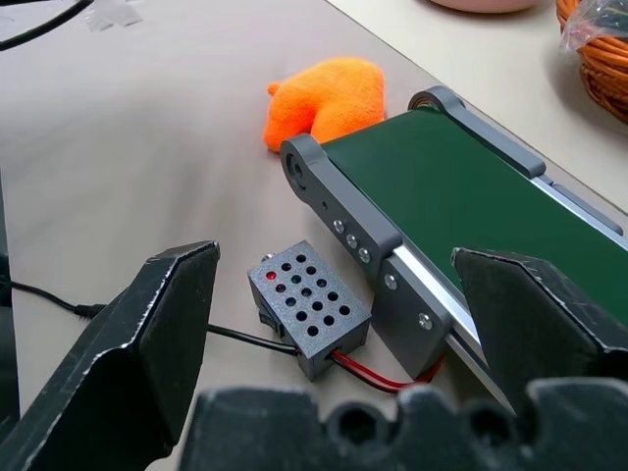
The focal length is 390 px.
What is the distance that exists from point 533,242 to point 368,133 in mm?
107

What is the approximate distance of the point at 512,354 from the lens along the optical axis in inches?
3.07

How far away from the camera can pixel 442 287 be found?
0.535 ft

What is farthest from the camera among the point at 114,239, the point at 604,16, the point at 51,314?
the point at 604,16

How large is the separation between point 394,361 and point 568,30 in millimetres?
306

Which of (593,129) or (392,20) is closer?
(593,129)

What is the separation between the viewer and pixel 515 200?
0.631 ft

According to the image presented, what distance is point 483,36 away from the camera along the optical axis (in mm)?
447

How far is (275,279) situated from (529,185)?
140 millimetres

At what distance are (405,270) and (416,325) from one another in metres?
0.026

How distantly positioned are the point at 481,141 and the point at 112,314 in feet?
0.716

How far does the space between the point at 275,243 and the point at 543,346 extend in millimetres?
198

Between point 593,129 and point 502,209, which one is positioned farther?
point 593,129

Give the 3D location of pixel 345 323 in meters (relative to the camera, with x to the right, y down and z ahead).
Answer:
(0.018, 0.043, 0.190)

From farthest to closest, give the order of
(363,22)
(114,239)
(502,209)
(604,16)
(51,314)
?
(363,22) > (604,16) > (114,239) > (51,314) > (502,209)

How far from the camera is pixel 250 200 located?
27.9cm

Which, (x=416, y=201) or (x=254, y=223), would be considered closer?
(x=416, y=201)

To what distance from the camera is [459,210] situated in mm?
188

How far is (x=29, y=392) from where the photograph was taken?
0.196 metres

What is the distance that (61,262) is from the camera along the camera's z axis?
0.812 feet

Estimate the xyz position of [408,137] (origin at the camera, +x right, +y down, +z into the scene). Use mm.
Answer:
(58, -57, 228)

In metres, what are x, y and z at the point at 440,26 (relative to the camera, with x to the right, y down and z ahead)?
(0.158, -0.252, 0.465)

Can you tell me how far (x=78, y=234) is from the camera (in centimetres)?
26.2
